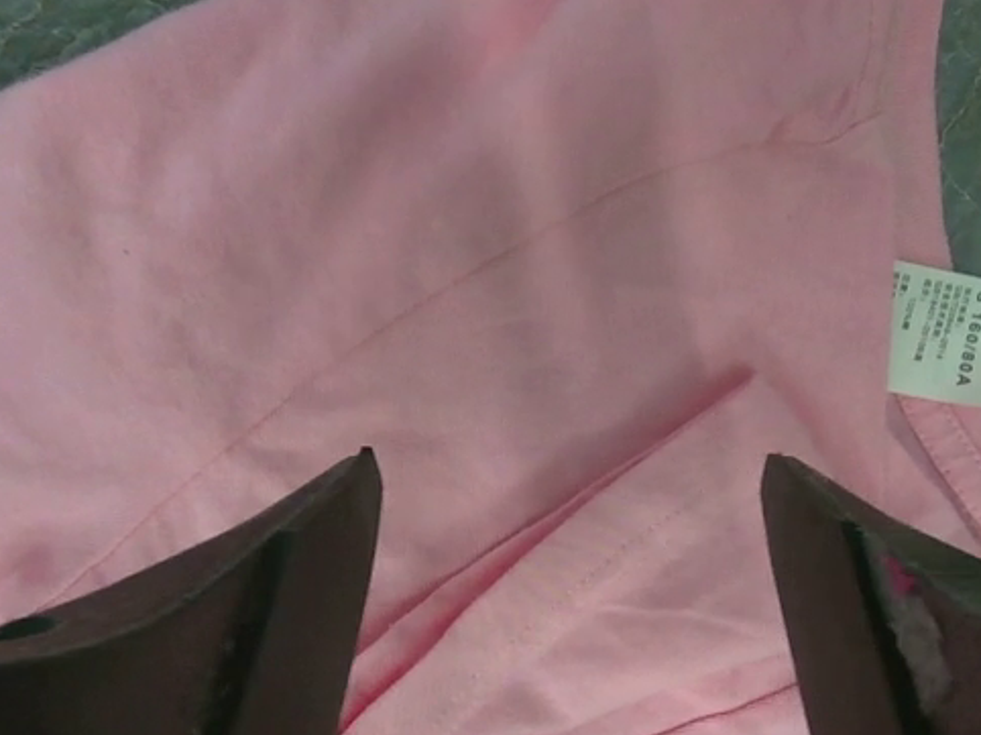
In the photo, does the white neck label lie right or left of the pink fabric located at column 532, row 194?
Answer: right
Looking at the picture, is the white neck label down or up from the pink fabric located at column 532, row 194? Just say which.
Answer: down
